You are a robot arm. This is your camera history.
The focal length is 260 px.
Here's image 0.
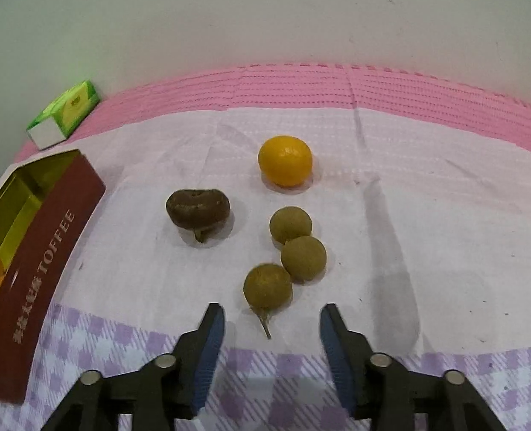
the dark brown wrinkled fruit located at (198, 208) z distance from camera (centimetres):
15.4
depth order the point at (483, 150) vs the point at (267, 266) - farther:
point at (483, 150)
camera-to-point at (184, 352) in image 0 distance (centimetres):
8.0
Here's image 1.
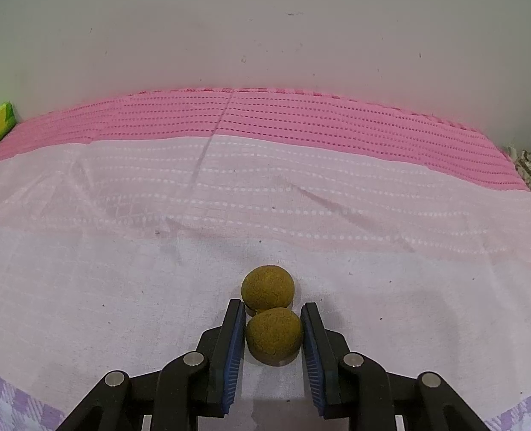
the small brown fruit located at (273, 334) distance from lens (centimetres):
10.0
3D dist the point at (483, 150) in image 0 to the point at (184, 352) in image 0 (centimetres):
32.0
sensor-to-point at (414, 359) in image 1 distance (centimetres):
10.8
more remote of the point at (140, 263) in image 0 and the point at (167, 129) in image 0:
point at (167, 129) in image 0
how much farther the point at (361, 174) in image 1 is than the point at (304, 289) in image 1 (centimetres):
8.5
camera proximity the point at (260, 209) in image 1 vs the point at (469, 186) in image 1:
point at (260, 209) in image 1
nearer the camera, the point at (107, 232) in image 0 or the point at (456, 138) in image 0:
point at (107, 232) in image 0
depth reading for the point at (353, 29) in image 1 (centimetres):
28.4
